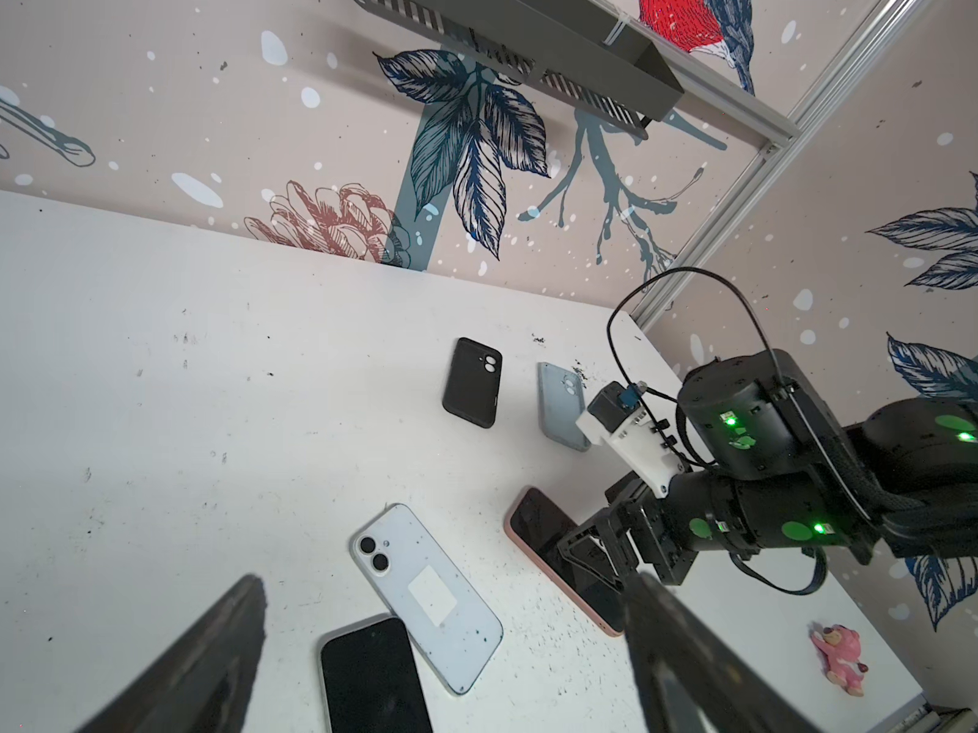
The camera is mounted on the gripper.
### How far does the phone case at x=455, y=630 lie from the point of view of this shot?
~14.1 inches

### What's the actual width across the phone case at x=455, y=630?
~2.7 inches

### What distance is the small pink toy from the camera at?
~19.2 inches

